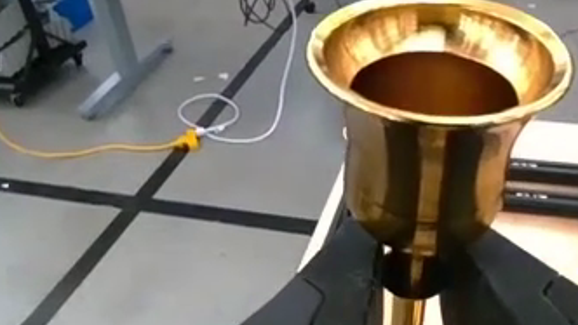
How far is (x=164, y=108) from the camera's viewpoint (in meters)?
2.628

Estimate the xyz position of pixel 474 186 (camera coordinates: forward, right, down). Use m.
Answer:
(0.076, 0.026, 0.003)

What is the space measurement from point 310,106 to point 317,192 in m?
0.596

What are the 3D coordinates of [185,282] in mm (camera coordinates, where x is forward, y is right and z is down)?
(1753, -302, 357)

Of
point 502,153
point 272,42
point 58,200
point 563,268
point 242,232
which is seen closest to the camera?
point 502,153

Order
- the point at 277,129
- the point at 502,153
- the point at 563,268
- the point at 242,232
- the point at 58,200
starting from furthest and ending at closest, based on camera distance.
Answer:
the point at 277,129 → the point at 58,200 → the point at 242,232 → the point at 563,268 → the point at 502,153

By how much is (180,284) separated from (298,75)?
1.314m

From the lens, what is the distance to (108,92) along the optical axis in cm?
269.6

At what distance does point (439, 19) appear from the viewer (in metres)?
0.091

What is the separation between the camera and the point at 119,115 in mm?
2613

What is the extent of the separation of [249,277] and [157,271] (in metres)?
0.294

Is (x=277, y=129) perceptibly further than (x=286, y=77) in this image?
No

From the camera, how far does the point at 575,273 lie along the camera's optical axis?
518mm

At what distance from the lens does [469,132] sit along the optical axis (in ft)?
0.226

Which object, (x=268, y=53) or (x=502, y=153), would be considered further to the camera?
(x=268, y=53)

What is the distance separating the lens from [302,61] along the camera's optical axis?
2853 millimetres

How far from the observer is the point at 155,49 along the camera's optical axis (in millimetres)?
3013

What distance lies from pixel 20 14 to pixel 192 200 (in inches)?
53.46

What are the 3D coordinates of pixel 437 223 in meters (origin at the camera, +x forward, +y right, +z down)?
(0.079, 0.021, 0.009)

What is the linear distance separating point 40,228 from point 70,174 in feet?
0.987

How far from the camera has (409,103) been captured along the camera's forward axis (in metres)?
0.095

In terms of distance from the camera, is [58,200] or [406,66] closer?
[406,66]

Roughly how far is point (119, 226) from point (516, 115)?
2031 mm
